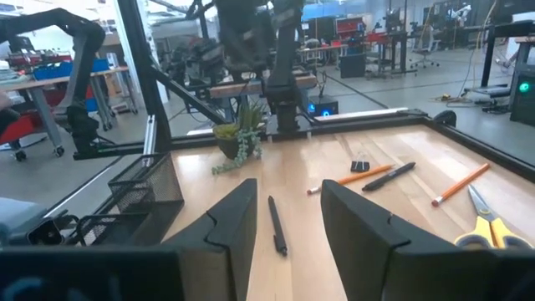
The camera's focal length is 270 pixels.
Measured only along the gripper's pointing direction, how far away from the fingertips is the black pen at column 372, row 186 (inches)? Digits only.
12.1
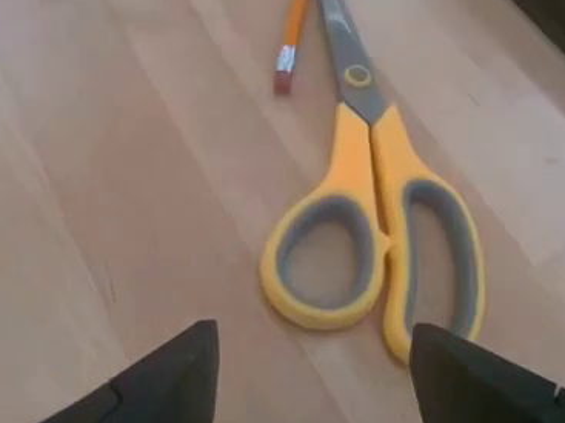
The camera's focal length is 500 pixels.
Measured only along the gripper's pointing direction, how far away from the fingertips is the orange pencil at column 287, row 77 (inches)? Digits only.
4.4
